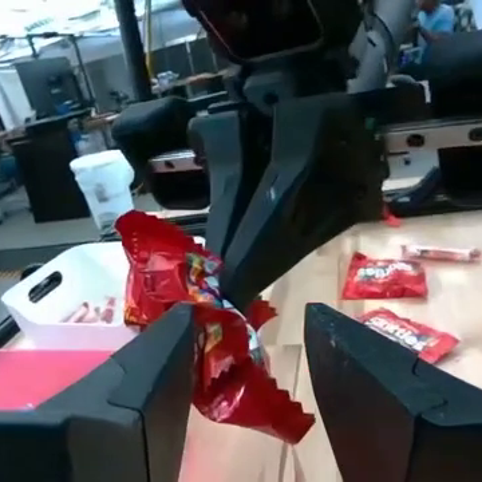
> From where this photo was taken, how far away is the white basket seen at column 93, row 267?
54.8 centimetres.
> What is the longest measurement of the red candy packet seen at column 382, row 279?
7.6 centimetres.
> What's the camera's distance to the red candy packet seen at column 382, row 279?
44.9 centimetres.
